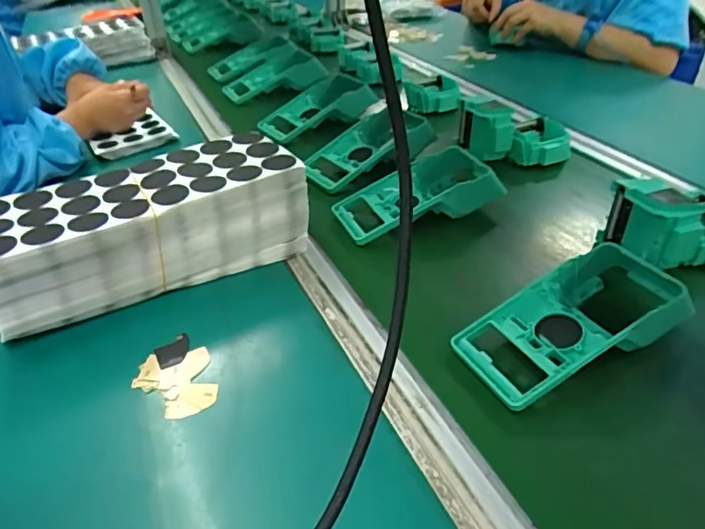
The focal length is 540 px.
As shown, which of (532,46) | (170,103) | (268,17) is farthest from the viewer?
(268,17)

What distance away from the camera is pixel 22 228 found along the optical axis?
0.458 metres

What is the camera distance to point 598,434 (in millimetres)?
394

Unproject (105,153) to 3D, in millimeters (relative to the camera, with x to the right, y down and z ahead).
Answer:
(-367, -165, 773)

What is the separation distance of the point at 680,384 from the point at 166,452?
0.384m

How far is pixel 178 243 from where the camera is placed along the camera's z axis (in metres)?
0.502

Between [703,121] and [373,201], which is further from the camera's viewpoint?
[703,121]

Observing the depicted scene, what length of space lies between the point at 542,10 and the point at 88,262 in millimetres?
975

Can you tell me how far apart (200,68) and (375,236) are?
79.9 cm

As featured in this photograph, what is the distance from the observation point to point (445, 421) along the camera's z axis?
0.410m

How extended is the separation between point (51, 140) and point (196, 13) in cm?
99.4

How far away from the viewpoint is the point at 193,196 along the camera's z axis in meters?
0.488

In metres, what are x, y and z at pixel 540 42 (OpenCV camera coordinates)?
(0.368, -0.438, 1.091)

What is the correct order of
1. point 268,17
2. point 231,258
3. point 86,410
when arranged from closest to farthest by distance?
point 86,410, point 231,258, point 268,17

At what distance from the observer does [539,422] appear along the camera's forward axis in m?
0.406

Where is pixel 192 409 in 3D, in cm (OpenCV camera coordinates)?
(-12.6, 11.3, 41.3)

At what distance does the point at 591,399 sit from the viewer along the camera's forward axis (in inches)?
16.39

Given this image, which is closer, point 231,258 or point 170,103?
point 231,258

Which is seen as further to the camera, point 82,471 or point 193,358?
point 193,358

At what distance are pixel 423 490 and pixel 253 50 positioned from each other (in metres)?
1.011

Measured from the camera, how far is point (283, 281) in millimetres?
551

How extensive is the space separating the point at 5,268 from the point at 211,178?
0.196m

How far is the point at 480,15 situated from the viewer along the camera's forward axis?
1173 mm
